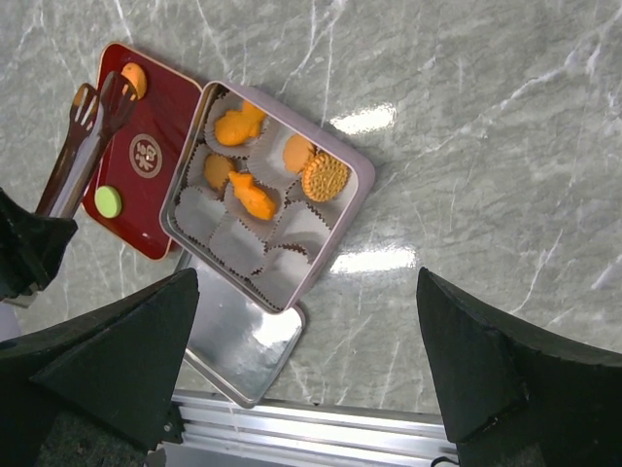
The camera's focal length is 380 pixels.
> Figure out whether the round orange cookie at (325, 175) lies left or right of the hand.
I'd say right.
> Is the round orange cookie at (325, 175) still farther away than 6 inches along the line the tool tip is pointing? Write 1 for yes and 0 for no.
1
